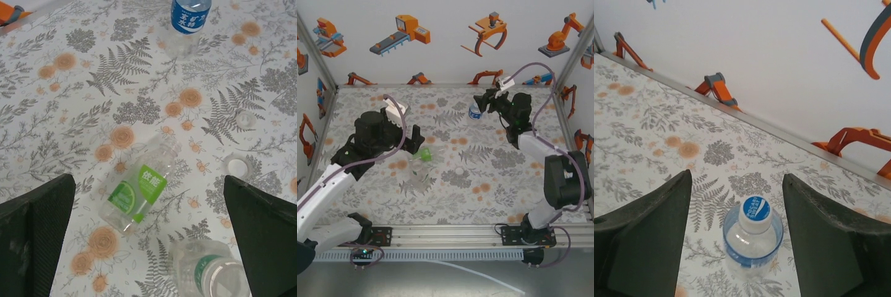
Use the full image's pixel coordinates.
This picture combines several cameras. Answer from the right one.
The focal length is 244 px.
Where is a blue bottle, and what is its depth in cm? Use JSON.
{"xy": [753, 242], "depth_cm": 23.6}
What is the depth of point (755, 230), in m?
0.221
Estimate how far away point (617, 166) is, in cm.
44.6
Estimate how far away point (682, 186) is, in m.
0.123
